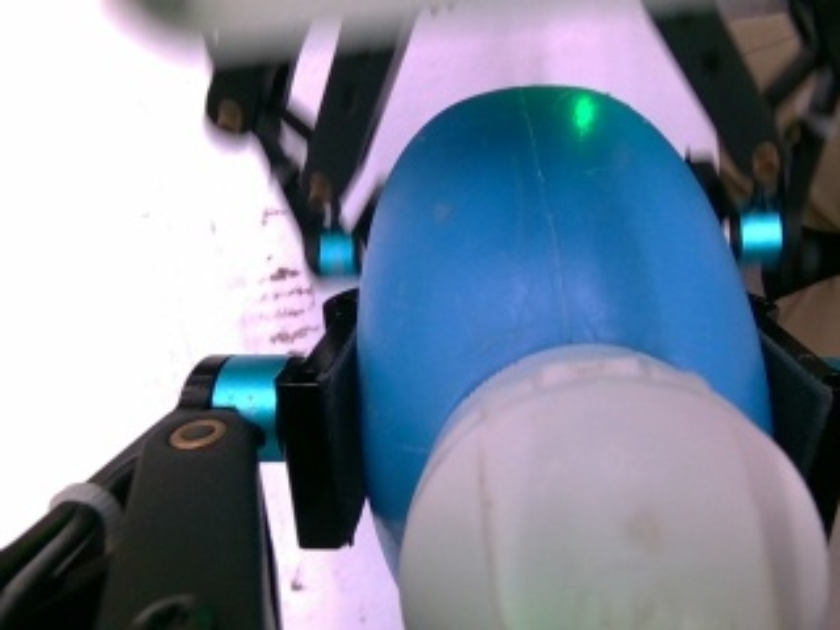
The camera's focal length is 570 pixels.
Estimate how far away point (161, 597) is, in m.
0.050
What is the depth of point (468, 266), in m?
0.081
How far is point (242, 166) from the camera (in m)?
0.309
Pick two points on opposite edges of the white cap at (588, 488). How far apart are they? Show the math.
Real size: about 4.0 cm
Endpoints: (418, 488), (804, 488)
Size in the image = 804 - 418 = 386 px
